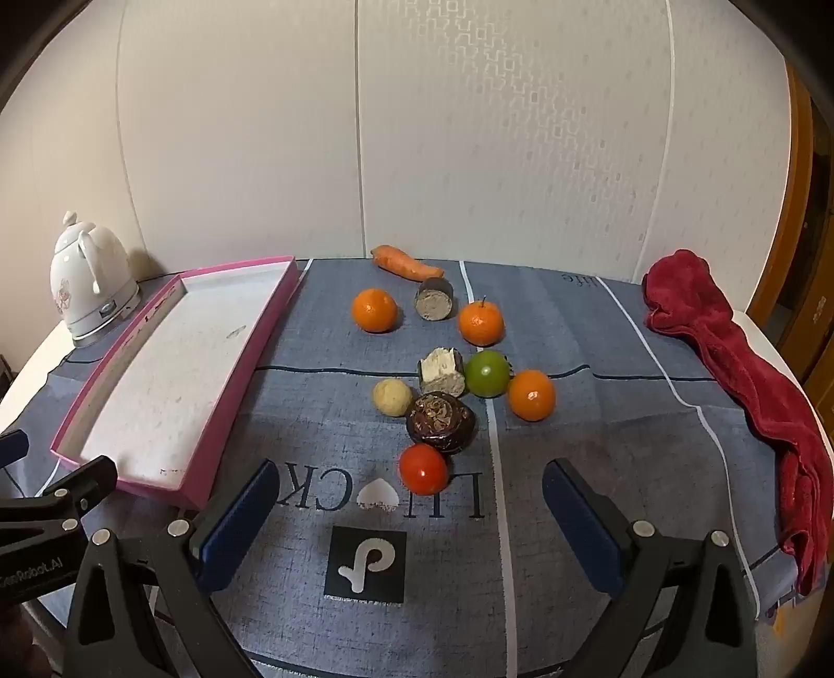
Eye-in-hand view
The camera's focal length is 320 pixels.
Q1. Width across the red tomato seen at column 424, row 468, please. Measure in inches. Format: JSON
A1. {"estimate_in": 1.1}

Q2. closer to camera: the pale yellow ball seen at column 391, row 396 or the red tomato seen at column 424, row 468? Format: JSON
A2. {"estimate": "red tomato"}

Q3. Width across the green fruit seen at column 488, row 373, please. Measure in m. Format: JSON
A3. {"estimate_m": 0.033}

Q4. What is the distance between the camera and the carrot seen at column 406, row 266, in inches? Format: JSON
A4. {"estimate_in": 13.9}

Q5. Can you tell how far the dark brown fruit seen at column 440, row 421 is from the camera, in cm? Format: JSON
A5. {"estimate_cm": 19.2}

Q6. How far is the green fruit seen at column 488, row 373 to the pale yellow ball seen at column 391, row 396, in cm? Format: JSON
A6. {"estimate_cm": 6.7}

